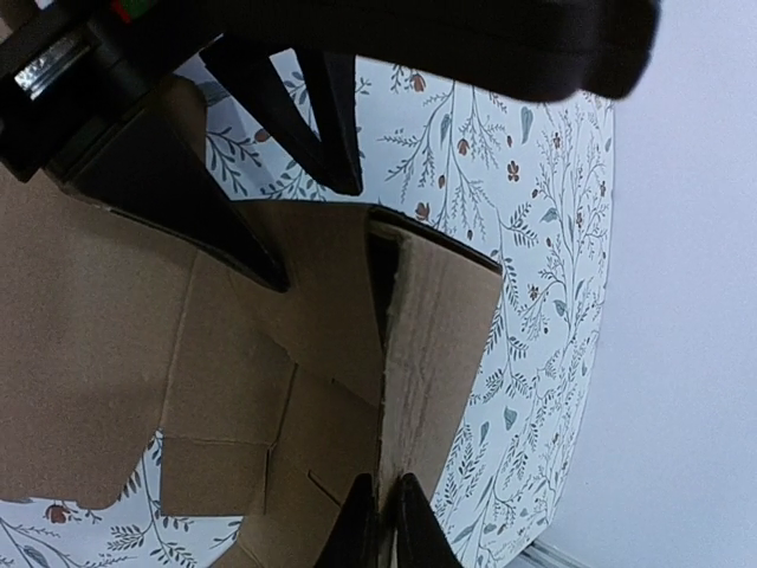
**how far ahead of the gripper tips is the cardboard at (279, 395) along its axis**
Approx. 3.4 in.

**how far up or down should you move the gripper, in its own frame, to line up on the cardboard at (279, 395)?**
Down: 1.7 in.

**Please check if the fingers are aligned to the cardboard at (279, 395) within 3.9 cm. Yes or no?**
no

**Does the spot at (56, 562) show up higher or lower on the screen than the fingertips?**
Lower.

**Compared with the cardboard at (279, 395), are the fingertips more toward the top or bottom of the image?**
Bottom.

